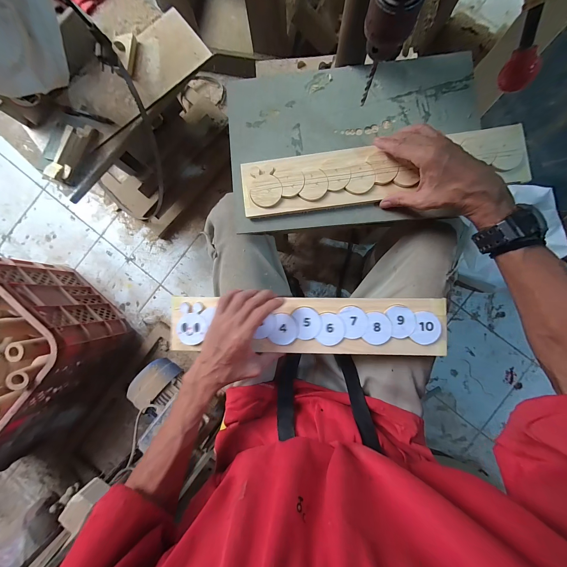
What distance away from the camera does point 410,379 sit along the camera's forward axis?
381 mm

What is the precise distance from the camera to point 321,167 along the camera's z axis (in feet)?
1.165

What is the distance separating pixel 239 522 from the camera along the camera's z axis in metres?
0.209

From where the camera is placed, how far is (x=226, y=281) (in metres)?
0.406

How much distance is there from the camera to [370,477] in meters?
0.269

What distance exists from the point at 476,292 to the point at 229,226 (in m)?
0.881

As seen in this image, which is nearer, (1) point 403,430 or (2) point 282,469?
(2) point 282,469

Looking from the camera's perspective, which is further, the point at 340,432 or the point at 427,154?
the point at 340,432

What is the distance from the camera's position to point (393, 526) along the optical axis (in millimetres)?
212

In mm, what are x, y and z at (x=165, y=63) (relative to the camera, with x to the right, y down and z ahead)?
(-270, -502, 567)

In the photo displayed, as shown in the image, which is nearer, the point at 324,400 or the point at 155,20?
the point at 324,400

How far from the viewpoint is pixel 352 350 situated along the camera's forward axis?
0.357 metres

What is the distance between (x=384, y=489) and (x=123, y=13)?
1023 millimetres

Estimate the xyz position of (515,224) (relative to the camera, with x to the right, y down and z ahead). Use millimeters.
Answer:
(260, -67, 278)

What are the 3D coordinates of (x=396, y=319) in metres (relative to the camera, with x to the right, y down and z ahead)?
(0.160, 0.051, 0.352)

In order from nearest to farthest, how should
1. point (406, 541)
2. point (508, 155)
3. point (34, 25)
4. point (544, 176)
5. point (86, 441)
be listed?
point (406, 541) → point (508, 155) → point (34, 25) → point (544, 176) → point (86, 441)

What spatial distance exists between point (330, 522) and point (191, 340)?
0.264 m

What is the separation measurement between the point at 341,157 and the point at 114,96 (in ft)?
1.889

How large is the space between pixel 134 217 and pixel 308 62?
0.750m

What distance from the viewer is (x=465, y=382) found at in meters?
0.840

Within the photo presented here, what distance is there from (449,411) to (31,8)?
53.14 inches

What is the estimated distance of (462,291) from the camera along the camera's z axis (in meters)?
0.863

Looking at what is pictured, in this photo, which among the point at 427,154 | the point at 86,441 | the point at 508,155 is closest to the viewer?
the point at 427,154
